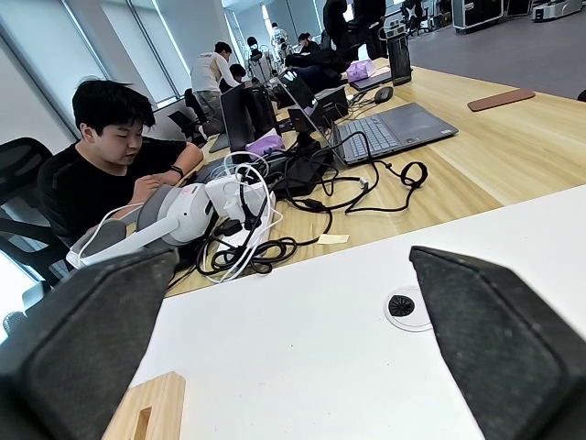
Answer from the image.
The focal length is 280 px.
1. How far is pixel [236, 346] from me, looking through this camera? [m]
0.337
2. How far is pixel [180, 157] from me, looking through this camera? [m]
1.206
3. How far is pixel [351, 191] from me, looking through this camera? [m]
0.563
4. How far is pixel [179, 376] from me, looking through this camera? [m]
0.314
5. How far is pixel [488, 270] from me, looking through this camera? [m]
0.066
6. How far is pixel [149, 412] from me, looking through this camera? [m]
0.271
